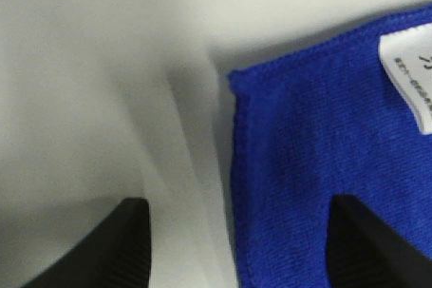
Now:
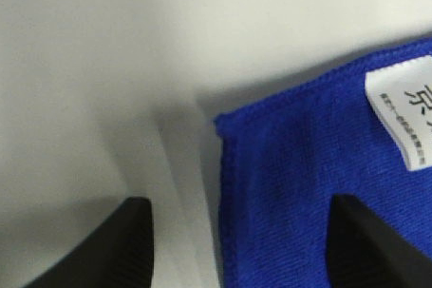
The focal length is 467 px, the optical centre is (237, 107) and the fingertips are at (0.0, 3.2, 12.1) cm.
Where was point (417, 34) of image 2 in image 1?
out of view
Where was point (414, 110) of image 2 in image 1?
[428, 75]
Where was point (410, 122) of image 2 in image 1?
[424, 86]
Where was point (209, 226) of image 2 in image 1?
[221, 188]
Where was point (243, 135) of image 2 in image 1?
[256, 94]
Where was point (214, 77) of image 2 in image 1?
[226, 36]
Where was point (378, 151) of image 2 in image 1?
[390, 116]
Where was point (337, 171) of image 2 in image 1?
[348, 135]
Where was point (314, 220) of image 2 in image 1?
[325, 183]
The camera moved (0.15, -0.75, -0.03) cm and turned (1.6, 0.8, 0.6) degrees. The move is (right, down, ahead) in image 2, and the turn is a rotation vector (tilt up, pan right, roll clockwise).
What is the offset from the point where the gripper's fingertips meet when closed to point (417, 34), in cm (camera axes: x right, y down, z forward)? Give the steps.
Same point in image 1: out of view, so can't triangulate
Estimated depth: about 15.2 cm
Right of the camera = (x - centre x) * depth / focal length = (417 - 237) * 15.2 / 467 = 5.9 cm
Down from the camera = (y - centre y) * depth / focal length = (34 - 107) * 15.2 / 467 = -2.4 cm
Offset = (right, down, depth) - fingertips = (5.9, -2.4, 15.2) - (0.0, 3.2, 12.1) = (5.9, -5.6, 3.1) cm
If I closed now, would that point be between the fingertips? no
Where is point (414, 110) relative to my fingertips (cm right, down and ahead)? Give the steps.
Same point in image 1: (428, 75)
Lens distortion: small
Without the rotation = (428, 75) rotated by (-1.6, -0.8, -0.6) degrees = (420, 86)
Shift in y = 86 - 110 = -24 px
Pixels from centre = 86 - 107 = -21 px
Depth = (focal length * move down - pixels from centre * move ahead) / shift = (467 * (-0.75) - (-21) * (-0.03)) / (-24) = (-350.25 - 0.63) / (-24) = -350.88 / (-24) = 14.6 cm
Right of the camera = (x - centre x) * depth / focal length = (414 - 237) * 14.6 / 467 = 5.5 cm
Down from the camera = (y - centre y) * depth / focal length = (110 - 107) * 14.6 / 467 = 0.1 cm
Offset = (right, down, depth) - fingertips = (5.5, 0.1, 14.6) - (0.0, 3.2, 12.1) = (5.5, -3.1, 2.5) cm
If I closed now, would that point be between the fingertips? no
